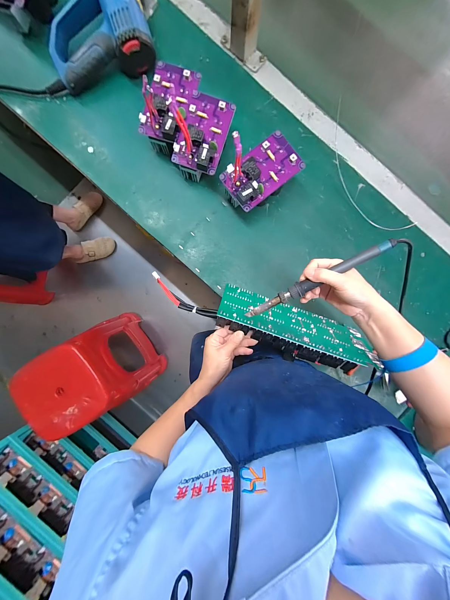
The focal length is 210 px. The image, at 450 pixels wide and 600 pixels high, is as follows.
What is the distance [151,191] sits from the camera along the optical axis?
454 millimetres

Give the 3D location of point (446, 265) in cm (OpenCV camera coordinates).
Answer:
(46.7, -7.2, 45.2)

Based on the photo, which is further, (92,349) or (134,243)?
(134,243)

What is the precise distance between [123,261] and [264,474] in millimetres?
1195

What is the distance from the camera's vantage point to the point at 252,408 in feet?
0.731

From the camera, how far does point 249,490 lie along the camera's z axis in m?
0.174

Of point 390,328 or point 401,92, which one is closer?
point 390,328

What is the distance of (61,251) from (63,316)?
393mm

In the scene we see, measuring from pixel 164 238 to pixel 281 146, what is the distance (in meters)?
0.279

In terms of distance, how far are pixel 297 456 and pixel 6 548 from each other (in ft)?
2.946

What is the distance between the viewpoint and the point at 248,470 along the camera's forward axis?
0.607 ft

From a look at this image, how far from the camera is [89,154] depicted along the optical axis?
1.489 feet

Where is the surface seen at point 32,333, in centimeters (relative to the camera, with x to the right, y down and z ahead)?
(-101.4, 17.5, 113.1)

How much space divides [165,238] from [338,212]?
1.209ft

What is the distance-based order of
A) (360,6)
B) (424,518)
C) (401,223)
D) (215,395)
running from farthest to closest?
1. (360,6)
2. (401,223)
3. (215,395)
4. (424,518)

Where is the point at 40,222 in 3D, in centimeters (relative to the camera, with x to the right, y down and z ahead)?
(-71.9, -30.2, 83.6)

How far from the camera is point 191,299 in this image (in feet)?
3.867

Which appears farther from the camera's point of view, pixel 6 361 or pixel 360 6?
pixel 6 361

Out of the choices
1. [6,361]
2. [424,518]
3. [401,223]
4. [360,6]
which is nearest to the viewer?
[424,518]

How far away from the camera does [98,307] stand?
1.169m

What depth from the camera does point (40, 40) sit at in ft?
1.510

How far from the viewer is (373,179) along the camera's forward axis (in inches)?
17.92

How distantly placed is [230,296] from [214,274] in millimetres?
74
